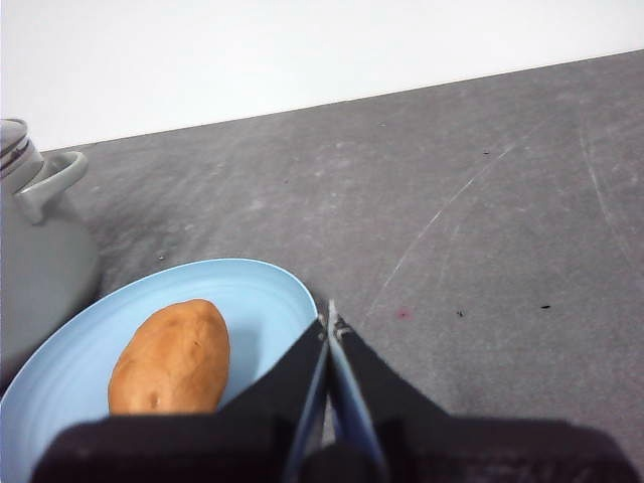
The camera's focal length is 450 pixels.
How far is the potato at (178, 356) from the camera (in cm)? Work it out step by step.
Physical size ≈ 5.9 cm
Edge pixels: (119, 358), (228, 355)
Size in pixels = √((228 − 119)² + (358 − 355)²) = 109 px
Depth = focal length × physical size / size in pixels = 450 × 5.9 / 109 = 24.4 cm
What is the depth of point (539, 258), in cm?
32.9
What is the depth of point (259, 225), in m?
0.455
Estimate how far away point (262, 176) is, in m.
0.557
